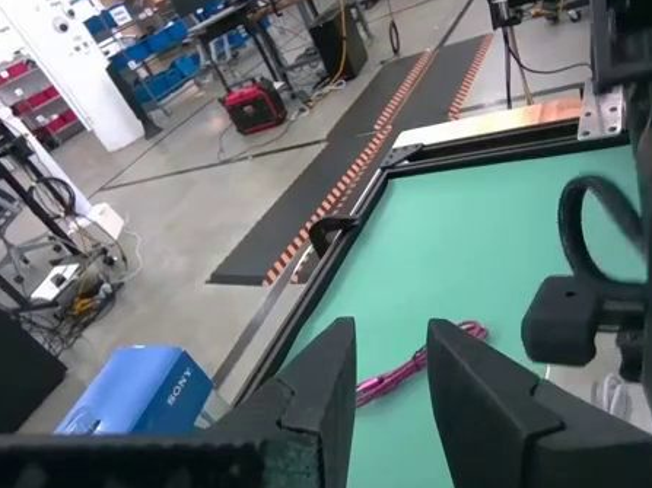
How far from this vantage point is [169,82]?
16.733 ft

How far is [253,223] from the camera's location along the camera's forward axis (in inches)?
108.02

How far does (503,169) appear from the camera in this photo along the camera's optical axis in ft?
2.102

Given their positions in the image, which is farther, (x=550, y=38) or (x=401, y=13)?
(x=401, y=13)

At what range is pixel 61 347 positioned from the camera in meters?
2.572

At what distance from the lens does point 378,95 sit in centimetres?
345.2

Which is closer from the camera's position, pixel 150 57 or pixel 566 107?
pixel 566 107

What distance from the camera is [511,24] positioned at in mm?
1031

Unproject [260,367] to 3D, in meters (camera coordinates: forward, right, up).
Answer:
(0.529, -0.073, -0.139)

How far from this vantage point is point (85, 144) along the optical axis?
569.3 cm

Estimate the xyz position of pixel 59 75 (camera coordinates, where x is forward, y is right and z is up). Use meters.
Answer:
(4.686, -2.565, 1.628)

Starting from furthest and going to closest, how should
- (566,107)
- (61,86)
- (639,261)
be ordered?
(61,86) → (566,107) → (639,261)

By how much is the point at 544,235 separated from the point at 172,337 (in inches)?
78.46

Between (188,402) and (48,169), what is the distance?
3.327 m

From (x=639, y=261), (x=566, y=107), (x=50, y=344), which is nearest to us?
(x=639, y=261)

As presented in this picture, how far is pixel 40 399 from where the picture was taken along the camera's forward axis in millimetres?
2237

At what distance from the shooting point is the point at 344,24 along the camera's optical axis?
3.793m

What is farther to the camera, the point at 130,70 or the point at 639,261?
the point at 130,70

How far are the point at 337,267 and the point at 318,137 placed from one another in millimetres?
2809

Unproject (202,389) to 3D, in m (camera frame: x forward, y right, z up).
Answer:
(0.320, -0.083, -0.098)

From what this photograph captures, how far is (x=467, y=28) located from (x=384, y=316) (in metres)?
3.829

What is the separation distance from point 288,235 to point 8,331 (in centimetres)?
134.0

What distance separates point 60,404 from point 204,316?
0.762 metres
